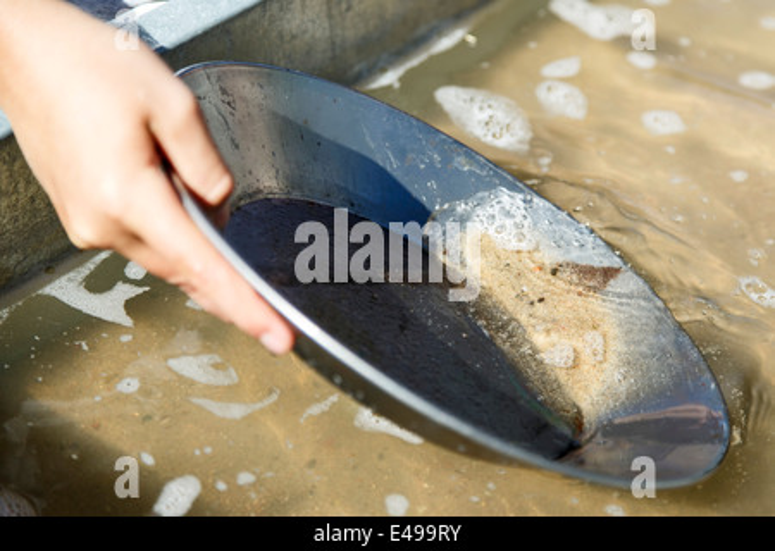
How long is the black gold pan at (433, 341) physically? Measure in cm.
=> 35.0 cm
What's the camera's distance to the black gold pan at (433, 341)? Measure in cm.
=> 63.3 cm
